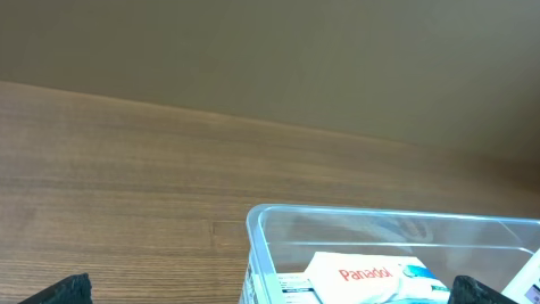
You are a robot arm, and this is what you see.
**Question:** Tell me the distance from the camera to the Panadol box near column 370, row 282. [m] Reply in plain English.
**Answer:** It's about 0.25 m away.

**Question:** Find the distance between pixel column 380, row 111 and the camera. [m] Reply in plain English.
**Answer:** It's 0.68 m away.

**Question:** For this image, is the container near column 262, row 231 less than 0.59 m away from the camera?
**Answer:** yes

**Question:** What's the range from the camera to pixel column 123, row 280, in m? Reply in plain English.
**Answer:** Pixel column 123, row 280 sits about 0.29 m away.

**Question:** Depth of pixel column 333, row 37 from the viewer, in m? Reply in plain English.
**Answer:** 0.59 m.

